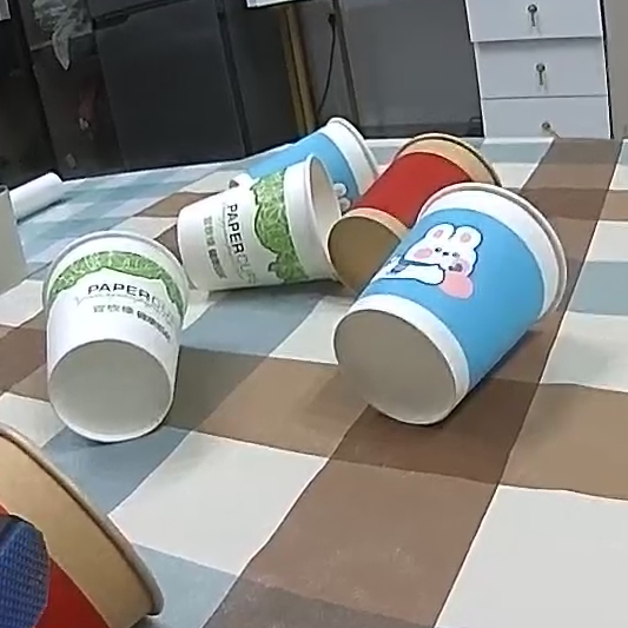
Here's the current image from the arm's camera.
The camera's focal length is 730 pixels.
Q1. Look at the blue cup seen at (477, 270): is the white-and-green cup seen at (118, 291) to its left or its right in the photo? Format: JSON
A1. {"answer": "left"}

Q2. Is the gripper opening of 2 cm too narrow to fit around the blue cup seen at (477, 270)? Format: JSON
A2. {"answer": true}

